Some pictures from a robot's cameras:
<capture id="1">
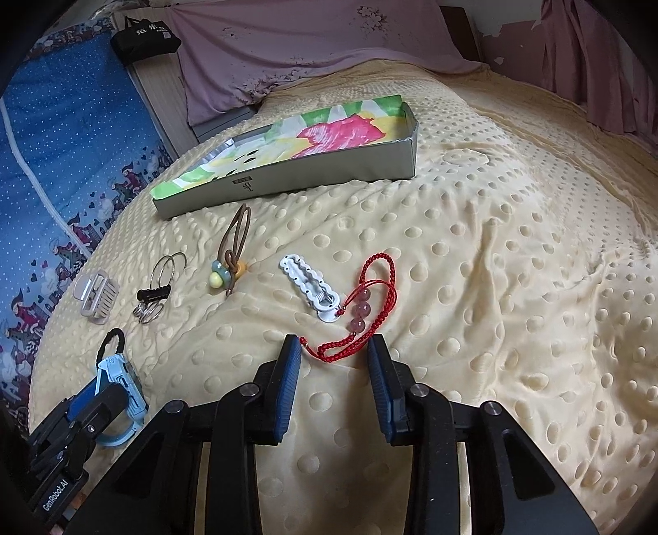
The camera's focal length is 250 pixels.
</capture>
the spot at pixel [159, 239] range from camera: 25 cm.
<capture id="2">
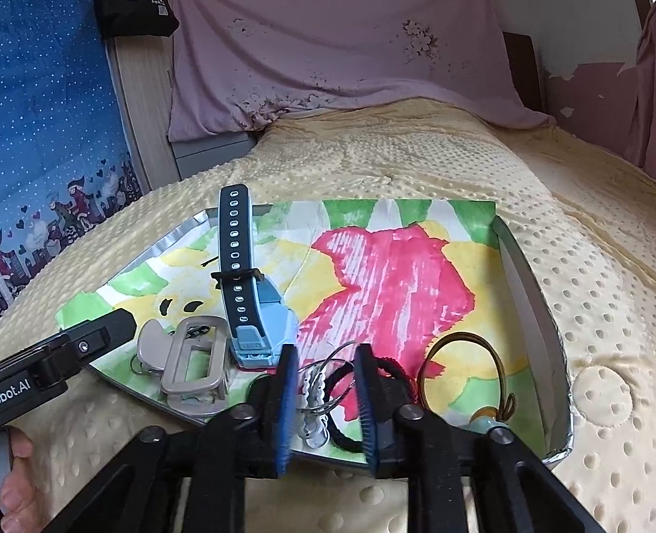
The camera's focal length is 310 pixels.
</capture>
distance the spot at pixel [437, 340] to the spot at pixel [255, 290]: 12 cm.
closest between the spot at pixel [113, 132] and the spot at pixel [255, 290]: The spot at pixel [255, 290].
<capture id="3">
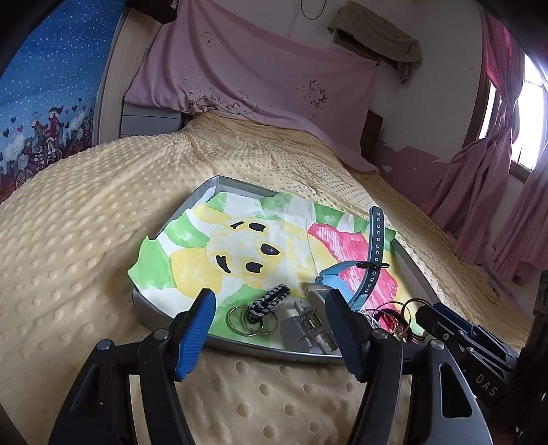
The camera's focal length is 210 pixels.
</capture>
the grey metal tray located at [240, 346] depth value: 11 cm.
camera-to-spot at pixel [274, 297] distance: 18 cm.
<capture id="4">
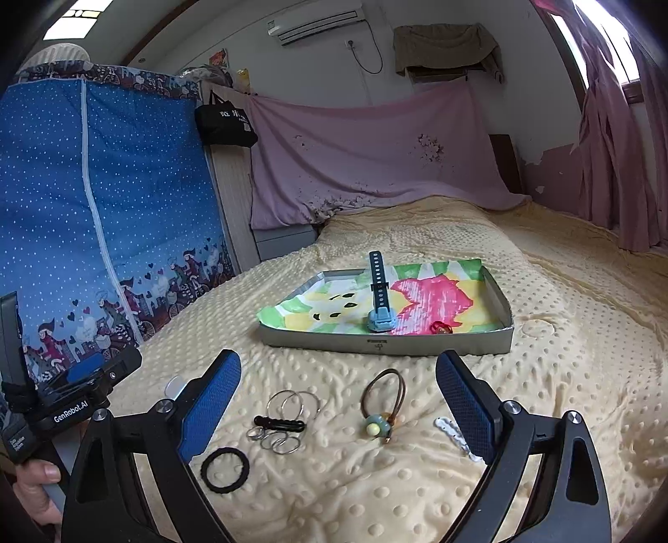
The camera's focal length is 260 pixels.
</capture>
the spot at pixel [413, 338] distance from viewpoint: 27 cm.
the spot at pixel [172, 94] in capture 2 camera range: 121 cm.
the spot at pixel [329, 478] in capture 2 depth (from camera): 11 cm.
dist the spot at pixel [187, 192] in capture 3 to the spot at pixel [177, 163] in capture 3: 11 cm.
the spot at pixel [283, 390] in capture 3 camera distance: 11 cm.
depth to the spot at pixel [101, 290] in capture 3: 12 cm.
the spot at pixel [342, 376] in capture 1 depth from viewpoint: 11 cm.
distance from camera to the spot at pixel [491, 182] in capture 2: 40 cm.
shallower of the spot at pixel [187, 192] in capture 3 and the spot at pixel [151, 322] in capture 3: The spot at pixel [151, 322] in capture 3.
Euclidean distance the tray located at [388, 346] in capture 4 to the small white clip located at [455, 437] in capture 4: 14 cm.
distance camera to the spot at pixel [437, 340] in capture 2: 18 cm.
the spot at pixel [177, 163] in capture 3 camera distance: 36 cm.
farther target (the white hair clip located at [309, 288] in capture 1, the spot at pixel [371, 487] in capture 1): The white hair clip located at [309, 288] in capture 1.
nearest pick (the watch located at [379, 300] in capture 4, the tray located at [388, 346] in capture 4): The tray.
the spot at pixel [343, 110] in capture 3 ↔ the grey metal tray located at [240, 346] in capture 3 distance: 171 cm.
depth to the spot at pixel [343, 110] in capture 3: 134 cm.
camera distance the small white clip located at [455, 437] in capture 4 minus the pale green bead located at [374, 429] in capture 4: -3 cm.
